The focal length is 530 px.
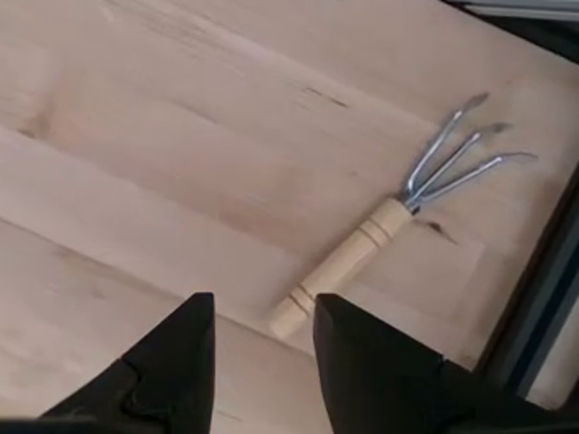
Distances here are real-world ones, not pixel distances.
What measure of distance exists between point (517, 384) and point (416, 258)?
8.4 centimetres

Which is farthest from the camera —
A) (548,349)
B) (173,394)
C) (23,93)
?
(548,349)

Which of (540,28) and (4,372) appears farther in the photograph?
(540,28)

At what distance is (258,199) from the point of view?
0.286 meters

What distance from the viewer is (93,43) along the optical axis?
27.0 centimetres

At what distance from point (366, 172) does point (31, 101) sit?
18.3cm

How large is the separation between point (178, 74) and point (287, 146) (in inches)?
2.73

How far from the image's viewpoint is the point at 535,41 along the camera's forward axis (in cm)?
29.9

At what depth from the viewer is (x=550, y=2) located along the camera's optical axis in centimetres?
26.8

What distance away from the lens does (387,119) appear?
29.1 centimetres

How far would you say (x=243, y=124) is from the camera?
0.926 ft

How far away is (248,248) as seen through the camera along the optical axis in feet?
0.941

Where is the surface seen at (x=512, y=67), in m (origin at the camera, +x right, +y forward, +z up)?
(0.117, 0.298, 0.079)

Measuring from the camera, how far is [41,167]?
0.270 metres

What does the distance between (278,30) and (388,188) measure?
0.103 m

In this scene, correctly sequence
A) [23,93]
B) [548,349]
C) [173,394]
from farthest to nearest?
1. [548,349]
2. [23,93]
3. [173,394]

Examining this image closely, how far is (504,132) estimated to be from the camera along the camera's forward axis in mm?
299

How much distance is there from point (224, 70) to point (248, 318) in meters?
0.134

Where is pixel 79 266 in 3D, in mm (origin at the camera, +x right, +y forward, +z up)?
(-115, 276, -27)

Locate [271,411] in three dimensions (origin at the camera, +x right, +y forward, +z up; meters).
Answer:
(-0.011, 0.294, -0.109)

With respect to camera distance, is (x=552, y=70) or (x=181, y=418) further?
(x=552, y=70)

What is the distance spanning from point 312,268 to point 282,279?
0.017m

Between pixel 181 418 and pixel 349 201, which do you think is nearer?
pixel 181 418
